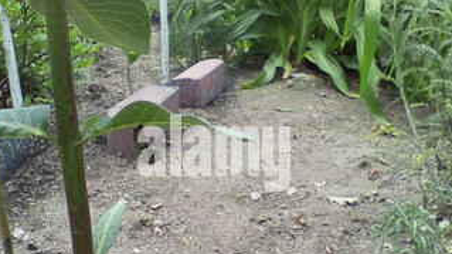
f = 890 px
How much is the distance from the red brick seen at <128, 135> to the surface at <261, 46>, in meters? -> 0.65 metres
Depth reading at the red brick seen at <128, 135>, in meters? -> 1.52 metres
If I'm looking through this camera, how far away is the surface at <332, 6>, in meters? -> 1.99 metres
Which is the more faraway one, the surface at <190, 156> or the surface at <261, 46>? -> The surface at <261, 46>
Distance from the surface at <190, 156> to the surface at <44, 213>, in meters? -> 0.31 metres
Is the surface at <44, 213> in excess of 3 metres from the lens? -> No
